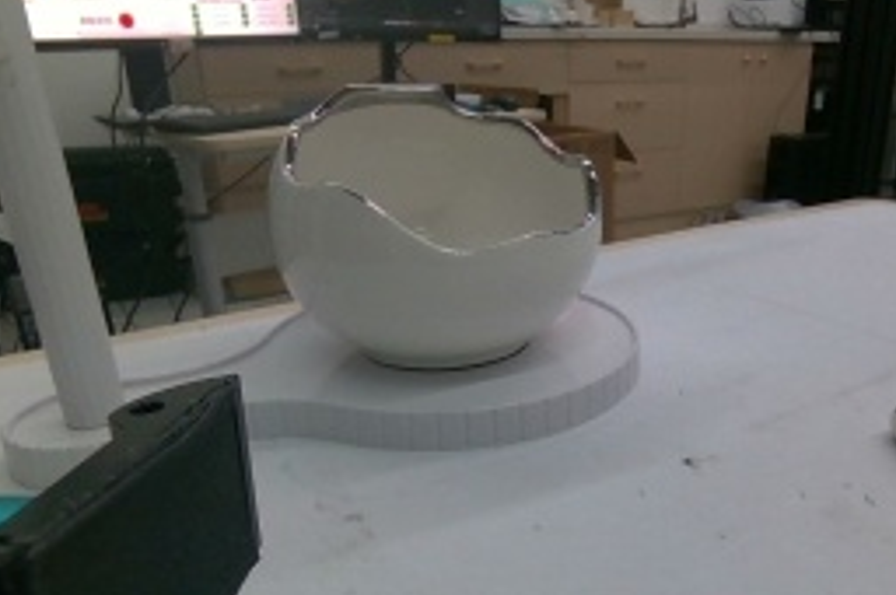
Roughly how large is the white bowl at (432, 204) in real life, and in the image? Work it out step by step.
Actual span ~ 12.5 cm
Edge pixels: (271, 227), (600, 227)
Span in pixels = 600 - 271 = 329 px
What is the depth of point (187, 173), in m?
1.603
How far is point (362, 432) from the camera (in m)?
0.279
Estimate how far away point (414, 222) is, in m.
0.356
